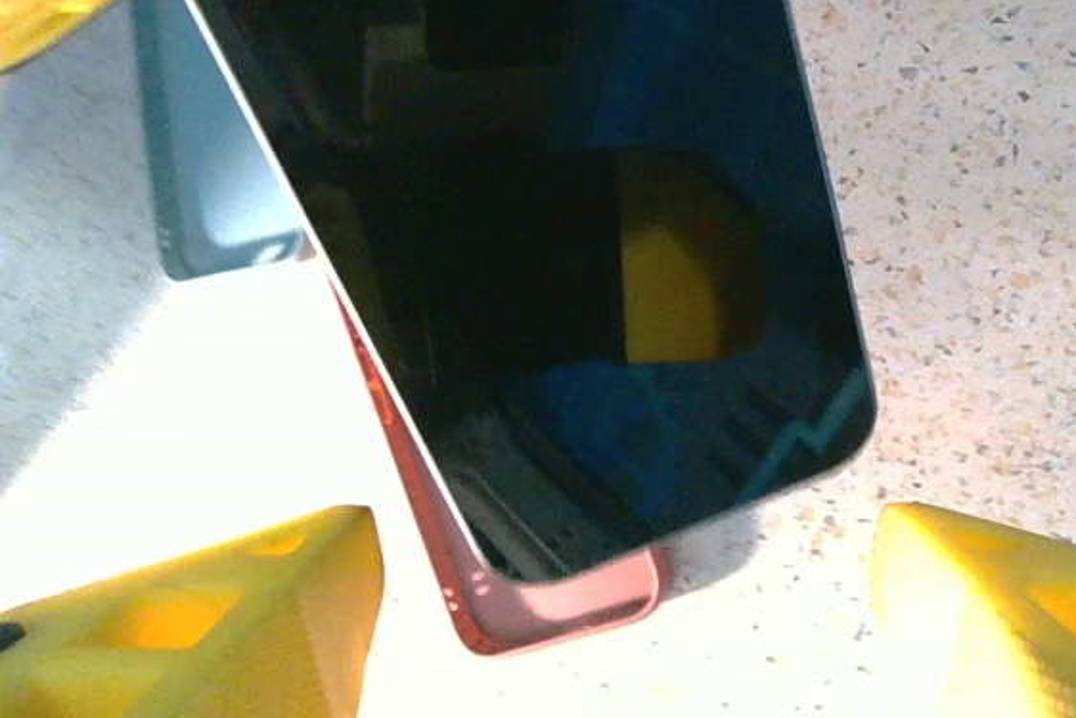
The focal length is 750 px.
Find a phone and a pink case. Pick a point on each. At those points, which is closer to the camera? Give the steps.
Phone: pixel (494, 23), depth ≈ 9.0 cm
Pink case: pixel (500, 613), depth ≈ 23.4 cm
Compare the depths: 9.0 < 23.4
Closer: phone
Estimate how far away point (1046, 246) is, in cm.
18.0
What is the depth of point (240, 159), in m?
0.273
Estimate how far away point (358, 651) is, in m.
0.087
